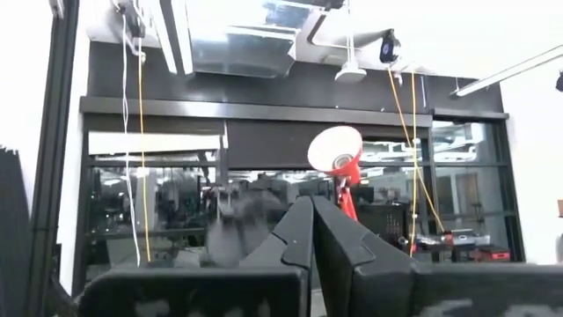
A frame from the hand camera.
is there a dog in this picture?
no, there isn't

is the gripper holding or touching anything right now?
no, the gripper doesn't appear to be holding anything.

distance from camera to the spot at pixel x=389, y=175? In m, please.
4.02

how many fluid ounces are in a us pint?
16 fluid ounces

Judging by depth only, is the spot at pixel x=436, y=238 nearer to the viewer than the spot at pixel x=192, y=174?
yes

The spot at pixel x=91, y=71 is how far from the camera? In m, please.
3.28

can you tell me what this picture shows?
it's a view past a dark gripper into a workshop-like room with big dark-framed windows, a red and white lamp, and cords hanging from the ceiling.

Say whether the red lamp @ x=339, y=153 is located less than 1.2 m from the camera that shot this.
yes

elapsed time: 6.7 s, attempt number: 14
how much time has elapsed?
6.7 s have elapsed.

